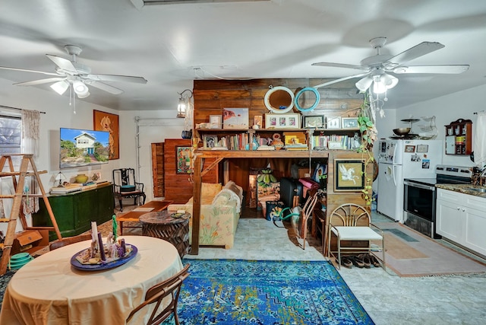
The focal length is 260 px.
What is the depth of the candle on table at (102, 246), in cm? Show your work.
Edge pixels: (99, 232), (103, 261)
Actual size ≈ 21.5 cm
Size in pixels = √((103 - 99)² + (261 - 232)²) = 29 px
Depth = focal length · actual size / size in pixels = 260 · 21.5 / 29 = 192.8 cm
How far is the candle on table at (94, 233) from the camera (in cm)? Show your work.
Edge pixels: (94, 221), (94, 242)
Actual size ≈ 15.6 cm
Size in pixels = 242 - 221 = 21 px
Depth = focal length · actual size / size in pixels = 260 · 15.6 / 21 = 193.1 cm
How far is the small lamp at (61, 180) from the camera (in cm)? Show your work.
Edge pixels: (60, 171), (60, 186)
Actual size ≈ 27.6 cm
Size in pixels = 186 - 171 = 15 px
Depth = focal length · actual size / size in pixels = 260 · 27.6 / 15 = 478.4 cm
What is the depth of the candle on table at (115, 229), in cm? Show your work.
Edge pixels: (114, 214), (115, 241)
Actual size ≈ 21.6 cm
Size in pixels = √((115 - 114)² + (241 - 214)²) = 27 px
Depth = focal length · actual size / size in pixels = 260 · 21.6 / 27 = 208.0 cm
